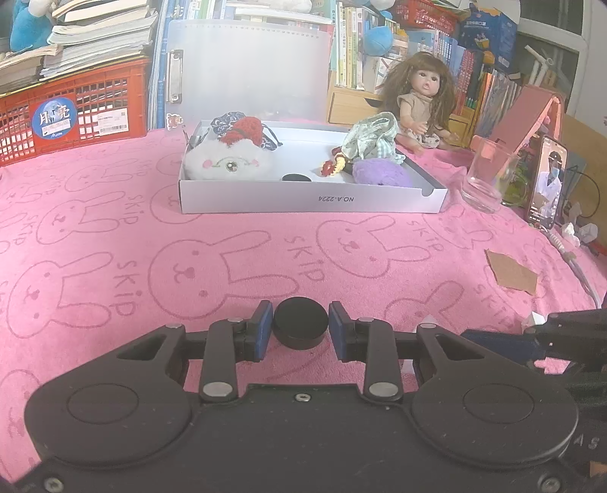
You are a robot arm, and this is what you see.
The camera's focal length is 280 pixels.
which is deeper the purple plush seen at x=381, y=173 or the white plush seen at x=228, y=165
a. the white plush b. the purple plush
b
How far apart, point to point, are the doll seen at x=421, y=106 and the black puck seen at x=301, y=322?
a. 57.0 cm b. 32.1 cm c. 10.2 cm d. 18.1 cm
a
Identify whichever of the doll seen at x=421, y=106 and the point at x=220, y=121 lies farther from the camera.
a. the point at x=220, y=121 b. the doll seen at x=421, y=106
b
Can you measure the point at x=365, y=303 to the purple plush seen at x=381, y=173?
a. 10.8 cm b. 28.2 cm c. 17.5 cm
c
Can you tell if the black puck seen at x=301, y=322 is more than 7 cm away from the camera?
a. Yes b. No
a
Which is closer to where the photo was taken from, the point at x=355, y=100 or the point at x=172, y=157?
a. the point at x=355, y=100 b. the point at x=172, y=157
b
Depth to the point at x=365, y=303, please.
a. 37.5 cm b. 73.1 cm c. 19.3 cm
c
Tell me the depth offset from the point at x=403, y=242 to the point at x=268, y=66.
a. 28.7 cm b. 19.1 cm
b
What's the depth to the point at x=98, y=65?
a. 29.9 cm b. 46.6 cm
a
